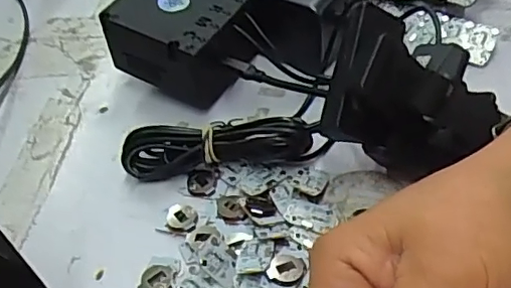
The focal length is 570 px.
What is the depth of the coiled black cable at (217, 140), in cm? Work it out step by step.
Endpoints: (121, 165), (320, 129)
Real size ≈ 12.1 cm
Size in pixels = √((320 - 121)² + (165 - 129)²) = 202 px
Depth = focal length × real size / size in pixels = 570 × 12.1 / 202 = 34.1 cm
